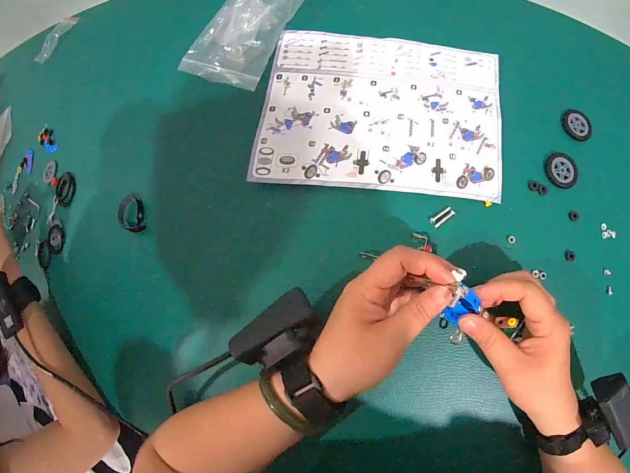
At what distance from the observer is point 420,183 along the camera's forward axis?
0.28 m

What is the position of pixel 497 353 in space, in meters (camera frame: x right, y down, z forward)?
(0.129, 0.085, 0.209)

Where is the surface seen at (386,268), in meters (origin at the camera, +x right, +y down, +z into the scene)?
(0.046, 0.021, 0.218)

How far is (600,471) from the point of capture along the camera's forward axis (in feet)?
0.55

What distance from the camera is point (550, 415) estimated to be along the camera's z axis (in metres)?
0.19

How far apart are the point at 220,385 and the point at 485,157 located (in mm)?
328

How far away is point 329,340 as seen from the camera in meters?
0.22

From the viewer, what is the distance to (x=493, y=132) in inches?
11.07

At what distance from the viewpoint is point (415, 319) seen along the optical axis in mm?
213

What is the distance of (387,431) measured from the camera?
0.28m

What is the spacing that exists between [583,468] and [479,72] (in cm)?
40.2

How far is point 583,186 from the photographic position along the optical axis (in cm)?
25.8

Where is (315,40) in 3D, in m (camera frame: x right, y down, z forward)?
(-0.012, -0.202, 0.312)

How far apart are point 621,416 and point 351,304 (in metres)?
0.23

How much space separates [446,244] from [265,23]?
11.97 inches

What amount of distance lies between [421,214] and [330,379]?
0.525 ft

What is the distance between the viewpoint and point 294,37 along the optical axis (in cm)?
31.4
